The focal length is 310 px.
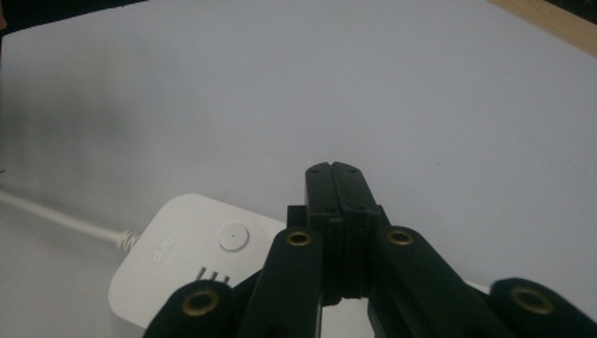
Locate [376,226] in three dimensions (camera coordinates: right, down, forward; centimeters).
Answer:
(1.9, 1.4, 7.4)

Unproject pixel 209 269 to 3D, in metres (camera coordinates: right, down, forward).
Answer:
(-0.043, 0.049, 0.148)

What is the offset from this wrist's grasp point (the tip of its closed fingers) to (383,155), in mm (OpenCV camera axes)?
(54, -16, 113)

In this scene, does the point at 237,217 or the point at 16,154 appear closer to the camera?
the point at 237,217

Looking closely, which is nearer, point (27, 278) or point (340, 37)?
point (27, 278)

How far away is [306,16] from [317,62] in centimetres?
8.7

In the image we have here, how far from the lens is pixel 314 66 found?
290 millimetres

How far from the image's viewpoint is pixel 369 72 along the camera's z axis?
28.2 cm

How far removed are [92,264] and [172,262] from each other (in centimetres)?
7.1

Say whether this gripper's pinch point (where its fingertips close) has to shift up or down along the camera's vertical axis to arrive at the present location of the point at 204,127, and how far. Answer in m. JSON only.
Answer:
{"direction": "up", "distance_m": 0.040}

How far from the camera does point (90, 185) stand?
0.216 meters

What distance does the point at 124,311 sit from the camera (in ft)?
0.448

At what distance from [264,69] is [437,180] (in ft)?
0.594

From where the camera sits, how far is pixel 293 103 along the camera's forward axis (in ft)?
0.853

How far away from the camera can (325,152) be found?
0.749ft

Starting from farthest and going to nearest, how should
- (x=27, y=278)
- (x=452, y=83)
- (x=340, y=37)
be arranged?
(x=340, y=37)
(x=452, y=83)
(x=27, y=278)

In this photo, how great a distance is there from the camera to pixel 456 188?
0.207 m

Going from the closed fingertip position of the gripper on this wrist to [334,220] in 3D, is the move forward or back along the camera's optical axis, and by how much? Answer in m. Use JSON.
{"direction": "back", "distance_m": 0.038}

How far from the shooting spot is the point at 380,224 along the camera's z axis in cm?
7.6

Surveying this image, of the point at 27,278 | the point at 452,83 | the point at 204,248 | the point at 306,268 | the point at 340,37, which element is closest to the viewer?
the point at 306,268

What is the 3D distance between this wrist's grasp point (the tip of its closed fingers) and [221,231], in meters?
0.071

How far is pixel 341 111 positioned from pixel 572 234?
0.172m

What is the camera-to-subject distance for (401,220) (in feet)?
0.638

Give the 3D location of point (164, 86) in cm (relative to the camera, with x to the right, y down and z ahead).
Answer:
(-12.2, -7.4, 27.7)

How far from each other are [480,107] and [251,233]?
21.6cm

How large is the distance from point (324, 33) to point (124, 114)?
210mm

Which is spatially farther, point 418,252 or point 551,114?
point 551,114
